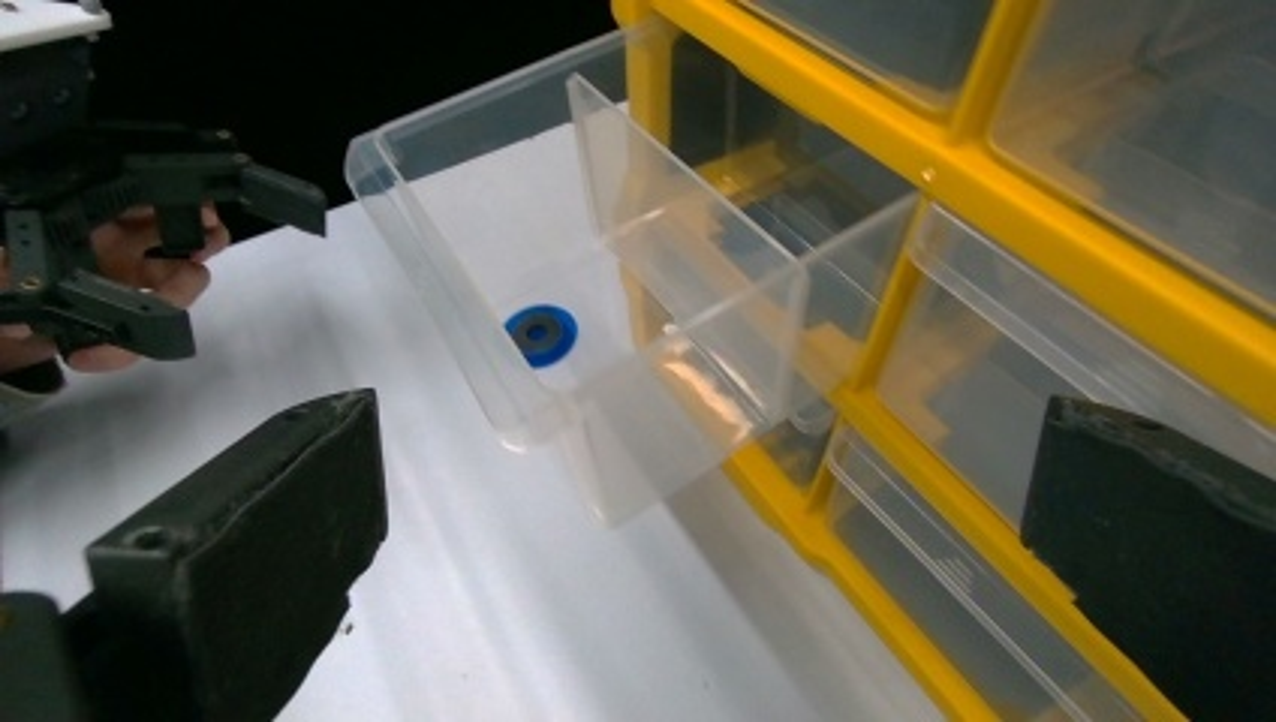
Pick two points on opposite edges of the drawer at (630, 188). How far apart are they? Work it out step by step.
Real size ~ 13.6 cm
Endpoints: (558, 58), (764, 431)
Size in the image = sqrt((764 - 558)**2 + (431 - 58)**2) = 426 px
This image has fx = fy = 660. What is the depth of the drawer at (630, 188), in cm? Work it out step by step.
Distance = focal length * real size / size in the image = 660 * 13.6 / 426 = 21.1 cm
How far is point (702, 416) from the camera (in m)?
0.176
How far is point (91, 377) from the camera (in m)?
0.391
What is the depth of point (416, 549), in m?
0.321
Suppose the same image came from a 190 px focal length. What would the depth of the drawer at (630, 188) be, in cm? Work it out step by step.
Distance = focal length * real size / size in the image = 190 * 13.6 / 426 = 6.1 cm
